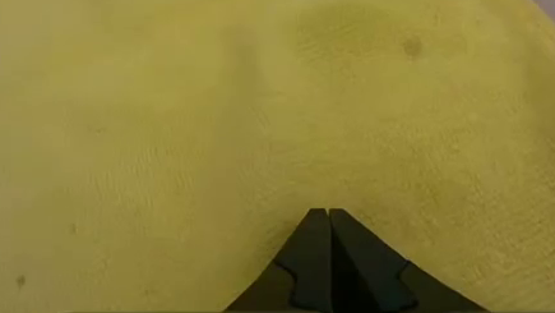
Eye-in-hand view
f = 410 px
The depth of the spot at (223,156) is 119 mm.
Measured in 3D, the distance from the spot at (223,156) to the spot at (493,109) is 78 mm.
The z-distance from the camera to the spot at (389,97) is 120 mm.
The z-distance from the camera to the spot at (448,247) is 105 mm.
Between the spot at (448,247) and the spot at (403,155), the distance is 27 mm.
